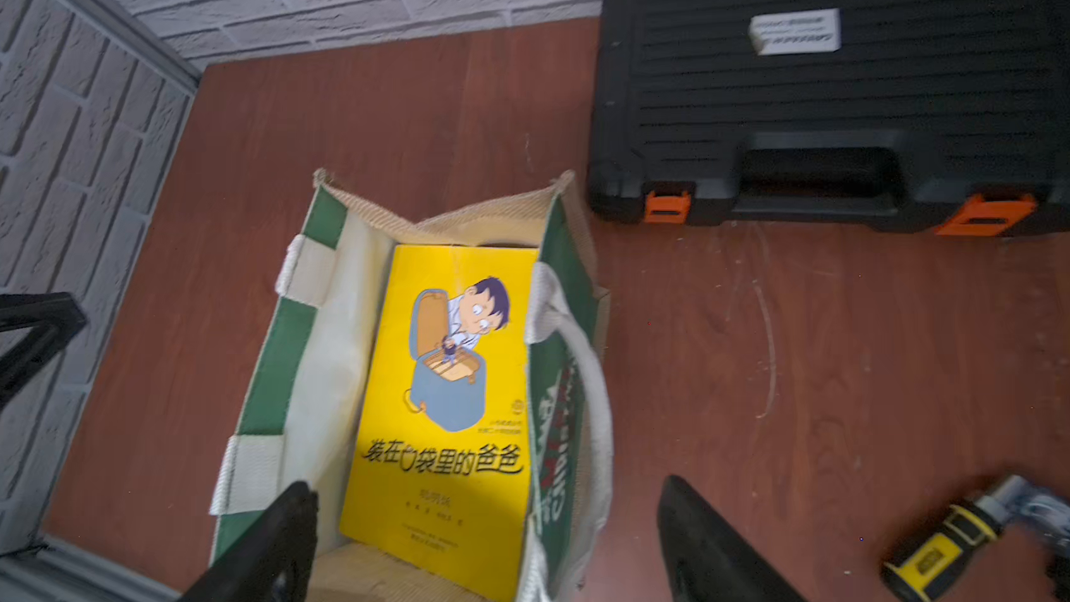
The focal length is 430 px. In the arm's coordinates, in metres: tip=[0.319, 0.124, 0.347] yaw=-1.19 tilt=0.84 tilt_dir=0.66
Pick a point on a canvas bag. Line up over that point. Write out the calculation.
Canvas bag: pixel (372, 595)
Going straight down, the gripper lands at: (602, 442)
Offset right in the picture ≈ -0.116 m
Offset up in the picture ≈ -0.068 m
Picture right, in the arm's axes = (cos(yaw), sin(yaw)) = (cos(-1.19), sin(-1.19)) = (0.372, -0.928)
Picture up, in the arm's axes = (-sin(yaw), cos(yaw)) = (0.928, 0.372)
Move = offset right · picture right + offset up · picture up = -0.116 · (0.372, -0.928) + (-0.068) · (0.928, 0.372) = (-0.106, 0.082) m
New position = tip + move = (0.319, 0.124) + (-0.106, 0.082) = (0.213, 0.206) m
Distance to move = √((-0.106)² + 0.082²) = 0.134 m
Already lined up (within 0.02 m)? 0.134 ≥ 0.02, so no
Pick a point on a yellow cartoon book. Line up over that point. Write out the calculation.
Yellow cartoon book: pixel (440, 477)
Going straight down, the gripper lands at: (602, 442)
Offset right in the picture ≈ -0.096 m
Offset up in the picture ≈ -0.016 m
Picture right, in the arm's axes = (cos(yaw), sin(yaw)) = (cos(-1.19), sin(-1.19)) = (0.372, -0.928)
Picture up, in the arm's axes = (-sin(yaw), cos(yaw)) = (0.928, 0.372)
Move = offset right · picture right + offset up · picture up = -0.096 · (0.372, -0.928) + (-0.016) · (0.928, 0.372) = (-0.051, 0.083) m
New position = tip + move = (0.319, 0.124) + (-0.051, 0.083) = (0.268, 0.207) m
Distance to move = √((-0.051)² + 0.083²) = 0.097 m
Already lined up (within 0.02 m)? 0.097 ≥ 0.02, so no
